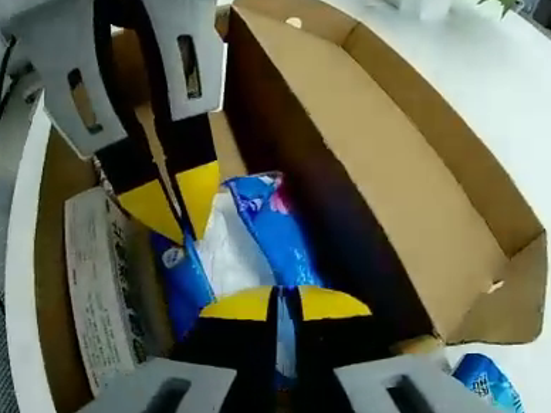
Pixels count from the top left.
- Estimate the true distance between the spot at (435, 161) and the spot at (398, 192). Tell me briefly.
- Somewhere around 4.1 inches.
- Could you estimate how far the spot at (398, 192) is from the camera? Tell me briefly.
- Roughly 5.7 inches.
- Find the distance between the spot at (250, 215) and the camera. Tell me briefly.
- Estimated at 6.5 inches.
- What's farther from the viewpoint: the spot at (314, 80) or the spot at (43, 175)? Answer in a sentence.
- The spot at (314, 80) sits farther back.
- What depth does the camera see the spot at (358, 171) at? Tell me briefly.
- Close to 5.4 inches.
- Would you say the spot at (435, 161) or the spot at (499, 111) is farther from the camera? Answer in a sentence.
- I'd go with the spot at (499, 111).
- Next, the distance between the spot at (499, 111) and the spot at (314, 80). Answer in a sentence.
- I get 11.2 inches.
